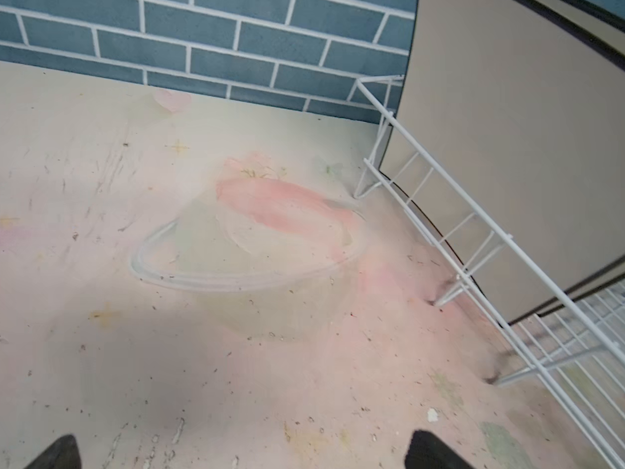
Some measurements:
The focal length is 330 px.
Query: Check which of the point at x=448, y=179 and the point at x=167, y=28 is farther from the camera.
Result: The point at x=167, y=28.
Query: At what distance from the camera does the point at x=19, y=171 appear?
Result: ~0.296m.
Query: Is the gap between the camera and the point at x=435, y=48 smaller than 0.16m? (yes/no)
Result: No.
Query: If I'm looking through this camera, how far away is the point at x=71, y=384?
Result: ~0.212m.
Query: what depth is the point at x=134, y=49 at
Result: ~0.435m.
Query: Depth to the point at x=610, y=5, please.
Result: ~0.540m.
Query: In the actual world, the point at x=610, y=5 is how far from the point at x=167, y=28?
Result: ~0.572m.
